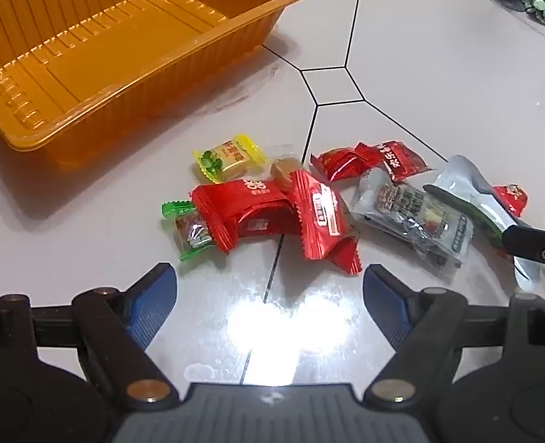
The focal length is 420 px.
Locate a silver pouch and estimate the distance from the camera (centimetres). -> (467, 185), 29 cm
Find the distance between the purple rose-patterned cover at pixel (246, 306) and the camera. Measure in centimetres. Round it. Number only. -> Not found.
What is the depth value of the spot at pixel (70, 129) (centimetres)? Round it. Number only. -> 23
Point to a small green-ended candy, then give the depth in centimetres. -> (184, 227), 25 cm
Locate a crumpled dark red wrapper and estimate the distance from the camera (centimetres). -> (366, 163), 28 cm
Find the table and give the pixel. -> (450, 39)
